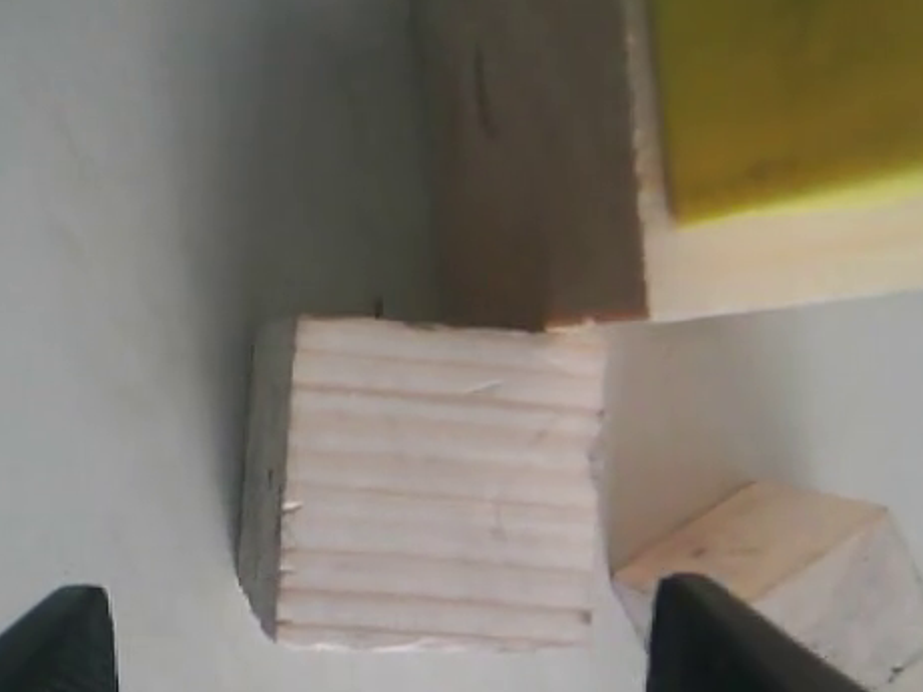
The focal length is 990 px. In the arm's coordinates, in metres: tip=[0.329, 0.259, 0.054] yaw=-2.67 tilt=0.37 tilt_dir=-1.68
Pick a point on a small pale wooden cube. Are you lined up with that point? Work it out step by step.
Small pale wooden cube: pixel (422, 496)
Going straight down, the gripper lands at: (341, 596)
Error right in the picture ≈ 0.012 m
Error up in the picture ≈ 0.014 m
Picture right, in the arm's axes = (cos(yaw), sin(yaw)) = (cos(-2.67), sin(-2.67)) = (-0.891, -0.454)
Picture up, in the arm's axes = (-sin(yaw), cos(yaw)) = (0.454, -0.891)
Move = error right · picture right + error up · picture up = 0.012 · (-0.891, -0.454) + 0.014 · (0.454, -0.891) = (-0.004, -0.018) m
New position = tip + move = (0.329, 0.259) + (-0.004, -0.018) = (0.325, 0.241) m
Length of the move = √((-0.004)² + (-0.018)²) = 0.018 m
Lined up (within 0.02 m)? 0.018 < 0.02, so yes
